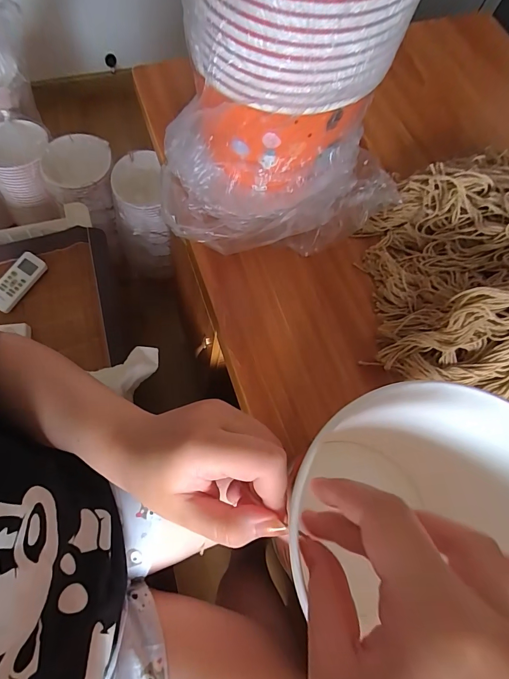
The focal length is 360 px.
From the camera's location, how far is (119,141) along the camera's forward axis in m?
1.439

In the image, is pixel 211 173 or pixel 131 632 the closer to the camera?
pixel 211 173

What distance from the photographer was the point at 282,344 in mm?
360

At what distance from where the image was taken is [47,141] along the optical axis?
30.80 inches

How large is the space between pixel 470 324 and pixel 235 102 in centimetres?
26.8

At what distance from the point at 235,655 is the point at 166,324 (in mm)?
816

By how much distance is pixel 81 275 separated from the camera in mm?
686

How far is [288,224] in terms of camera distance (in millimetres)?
375

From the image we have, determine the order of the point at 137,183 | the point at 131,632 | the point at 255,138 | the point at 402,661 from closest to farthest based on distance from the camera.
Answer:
the point at 402,661
the point at 255,138
the point at 131,632
the point at 137,183

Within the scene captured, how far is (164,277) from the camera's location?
1.025 meters

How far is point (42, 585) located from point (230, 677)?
338 millimetres

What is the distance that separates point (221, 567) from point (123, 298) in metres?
0.752

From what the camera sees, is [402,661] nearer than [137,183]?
Yes

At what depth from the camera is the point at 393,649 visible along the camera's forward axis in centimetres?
11.5

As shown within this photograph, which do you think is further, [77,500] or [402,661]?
[77,500]

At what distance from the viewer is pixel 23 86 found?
88.1 centimetres

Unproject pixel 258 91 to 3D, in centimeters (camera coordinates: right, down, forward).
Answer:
(-0.3, -18.0, 27.9)

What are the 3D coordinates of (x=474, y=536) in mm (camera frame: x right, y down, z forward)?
(89, 84, 161)

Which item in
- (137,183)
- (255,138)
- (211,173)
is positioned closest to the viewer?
(255,138)

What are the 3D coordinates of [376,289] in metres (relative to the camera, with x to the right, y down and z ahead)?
(0.118, -0.049, 0.400)

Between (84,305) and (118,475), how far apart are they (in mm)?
540

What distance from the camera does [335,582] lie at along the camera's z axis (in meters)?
0.160

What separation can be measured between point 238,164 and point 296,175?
0.056 metres
